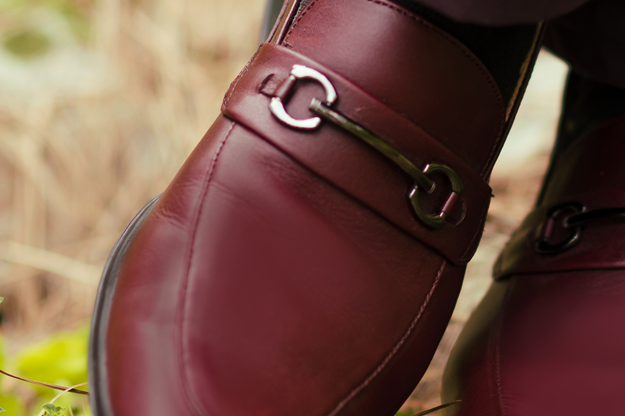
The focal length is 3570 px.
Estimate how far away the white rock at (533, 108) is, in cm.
130.5
